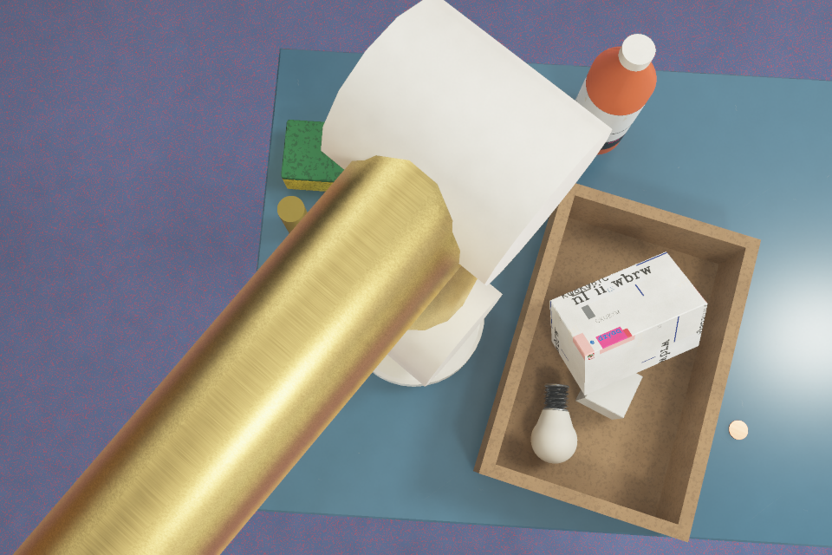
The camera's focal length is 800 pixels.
Is the gap between the camera and the box at 627,322 smaller than 400 millimeters?
No.
Find the depth of the bulb at 555,427. Reply in plain English.
Around 785 millimeters.
Using depth, how far is the box at 627,322 from the bulb at 555,427? Reply in plain English.
132 millimeters or so.
between the surface at 467,205 and the coin at 737,429 which is further from camera
Reply in plain English.
I think the coin at 737,429.
Please compare the surface at 729,202 and the bottle at 620,86 and say which is nearer to the camera. Reply in plain English.
Going with the bottle at 620,86.
At what distance from the camera does the surface at 438,91 appear? Reply in plain English.
Close to 402 millimeters.
Which of these is closer to the viewer: the surface at 489,168 or the surface at 628,311? Reply in plain English.
That's the surface at 489,168.
